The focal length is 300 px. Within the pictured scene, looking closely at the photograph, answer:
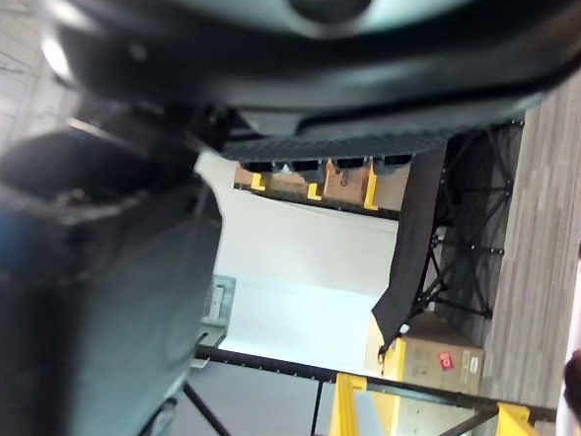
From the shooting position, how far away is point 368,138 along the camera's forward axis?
0.210ft

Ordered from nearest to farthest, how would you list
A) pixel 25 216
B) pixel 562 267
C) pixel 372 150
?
pixel 25 216
pixel 372 150
pixel 562 267

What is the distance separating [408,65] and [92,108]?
5.1 cm

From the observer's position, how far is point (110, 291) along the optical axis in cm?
4.4

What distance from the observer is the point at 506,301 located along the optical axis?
1.276 meters

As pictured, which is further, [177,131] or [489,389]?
[489,389]

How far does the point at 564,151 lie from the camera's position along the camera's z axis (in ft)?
3.593

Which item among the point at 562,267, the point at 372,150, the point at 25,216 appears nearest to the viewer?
the point at 25,216

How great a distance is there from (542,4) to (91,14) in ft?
0.198

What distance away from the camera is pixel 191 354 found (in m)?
0.067

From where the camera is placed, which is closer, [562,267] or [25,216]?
[25,216]

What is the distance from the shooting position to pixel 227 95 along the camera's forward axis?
0.162ft

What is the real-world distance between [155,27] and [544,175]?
60.65 inches

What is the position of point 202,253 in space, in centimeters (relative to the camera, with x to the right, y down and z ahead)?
(-1.7, 0.7, 6.0)

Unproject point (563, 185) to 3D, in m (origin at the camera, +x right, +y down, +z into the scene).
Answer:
(0.998, -0.117, 1.071)

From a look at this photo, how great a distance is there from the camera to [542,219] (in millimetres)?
1149

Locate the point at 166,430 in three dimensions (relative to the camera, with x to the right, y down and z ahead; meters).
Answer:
(-0.032, 0.055, 0.077)

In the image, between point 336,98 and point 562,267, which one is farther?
point 562,267

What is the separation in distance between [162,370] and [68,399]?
18 mm

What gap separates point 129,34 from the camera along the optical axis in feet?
0.140

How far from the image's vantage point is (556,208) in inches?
42.68

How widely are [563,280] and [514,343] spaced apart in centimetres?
34.7

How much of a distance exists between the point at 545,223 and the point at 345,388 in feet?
3.234
